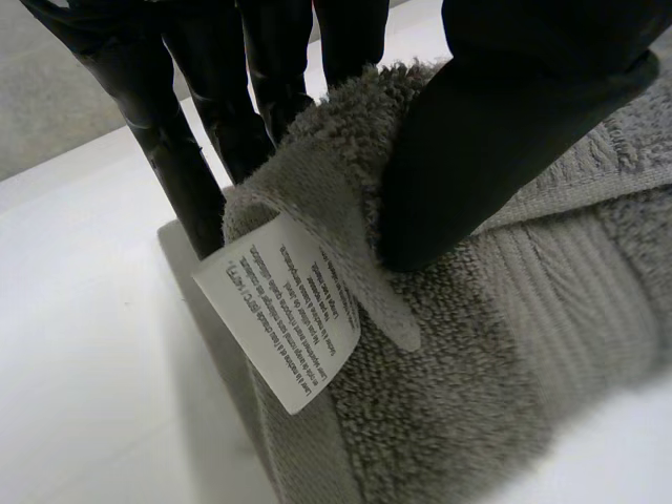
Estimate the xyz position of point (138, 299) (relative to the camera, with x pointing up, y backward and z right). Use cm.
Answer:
(-2.5, -23.2, -11.2)

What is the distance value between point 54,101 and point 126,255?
0.41m

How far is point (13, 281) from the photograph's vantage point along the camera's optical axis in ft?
0.95

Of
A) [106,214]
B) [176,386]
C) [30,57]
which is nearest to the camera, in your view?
[176,386]

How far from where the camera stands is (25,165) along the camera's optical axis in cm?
55.0

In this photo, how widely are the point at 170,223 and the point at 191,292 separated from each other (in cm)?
8.7

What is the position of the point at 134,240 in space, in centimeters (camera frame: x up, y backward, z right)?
(1.0, -28.6, -14.1)

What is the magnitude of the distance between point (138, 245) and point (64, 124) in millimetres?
397

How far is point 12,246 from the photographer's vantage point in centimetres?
34.5

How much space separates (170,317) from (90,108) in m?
0.49

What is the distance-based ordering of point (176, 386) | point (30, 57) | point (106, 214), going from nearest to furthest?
point (176, 386), point (106, 214), point (30, 57)

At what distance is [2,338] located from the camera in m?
0.24

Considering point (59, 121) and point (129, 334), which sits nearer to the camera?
point (129, 334)

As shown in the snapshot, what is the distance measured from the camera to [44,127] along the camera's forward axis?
543 millimetres

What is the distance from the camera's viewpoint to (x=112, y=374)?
195 mm

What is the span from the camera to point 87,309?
0.780 feet

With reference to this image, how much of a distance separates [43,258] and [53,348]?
0.12m

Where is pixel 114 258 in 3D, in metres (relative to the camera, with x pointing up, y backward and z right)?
(-0.002, -0.274, -0.148)

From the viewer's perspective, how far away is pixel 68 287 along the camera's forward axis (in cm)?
26.2

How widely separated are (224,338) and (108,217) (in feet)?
0.66

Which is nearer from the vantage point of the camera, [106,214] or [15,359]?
[15,359]

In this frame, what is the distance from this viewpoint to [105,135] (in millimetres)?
570
